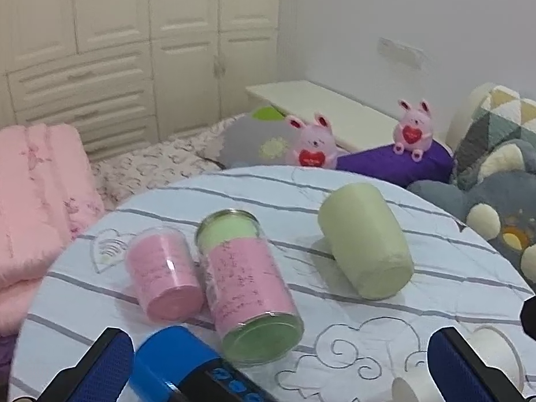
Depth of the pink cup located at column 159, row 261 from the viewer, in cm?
Roughly 28.8 centimeters.

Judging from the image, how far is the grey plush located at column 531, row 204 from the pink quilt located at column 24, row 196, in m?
The distance is about 1.273 meters.

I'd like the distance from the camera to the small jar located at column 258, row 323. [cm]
About 24.6 centimeters from the camera.

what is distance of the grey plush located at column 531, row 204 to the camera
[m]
Depth: 0.688 meters.

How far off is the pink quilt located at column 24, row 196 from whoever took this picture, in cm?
Approximately 76.5 centimeters.

